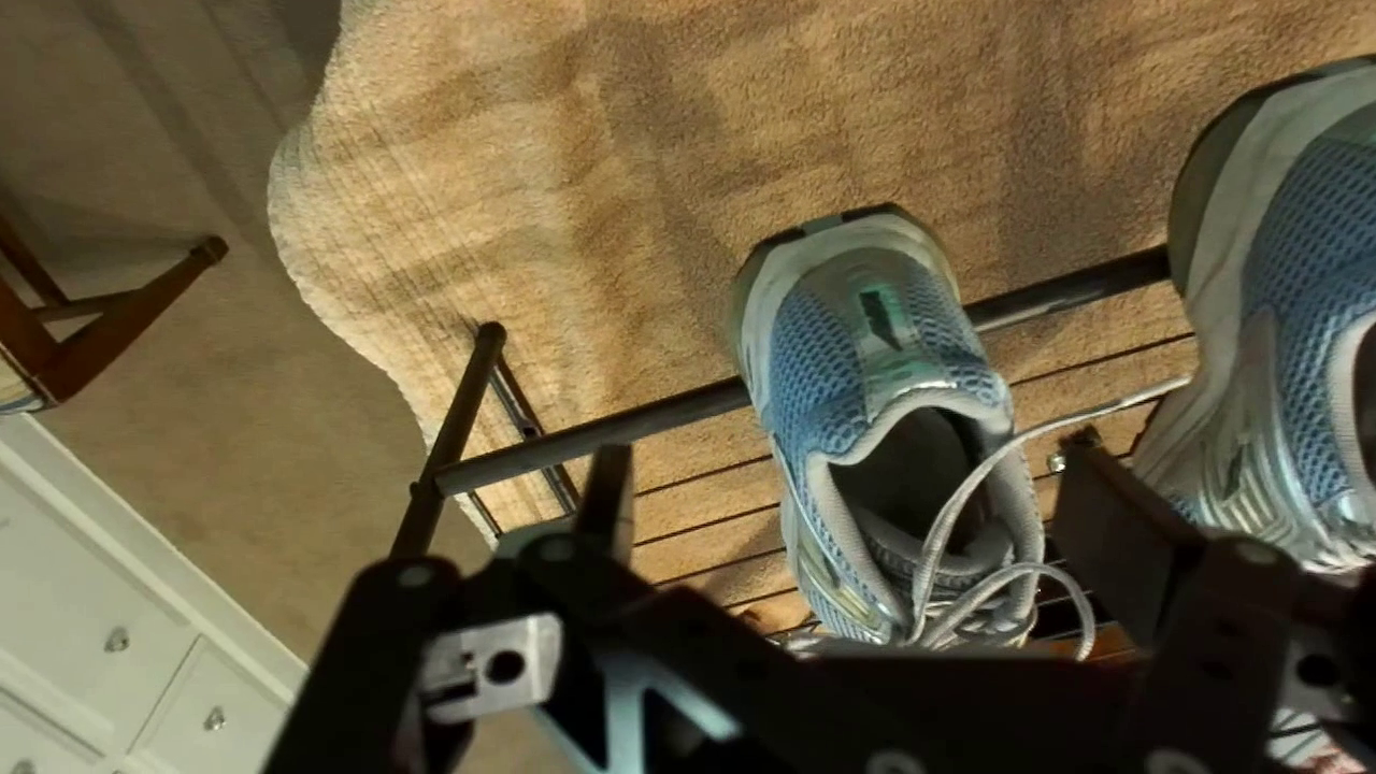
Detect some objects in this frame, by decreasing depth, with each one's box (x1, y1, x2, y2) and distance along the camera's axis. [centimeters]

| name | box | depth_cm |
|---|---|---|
| white drawer cabinet | [0, 416, 304, 774] | 144.3 |
| wooden chair | [0, 217, 228, 414] | 89.5 |
| beige rug | [270, 0, 1376, 629] | 42.7 |
| black metal shoe rack | [391, 245, 1170, 640] | 35.9 |
| blue running shoe | [1134, 57, 1376, 572] | 25.7 |
| blue running shoe | [730, 205, 1044, 648] | 22.1 |

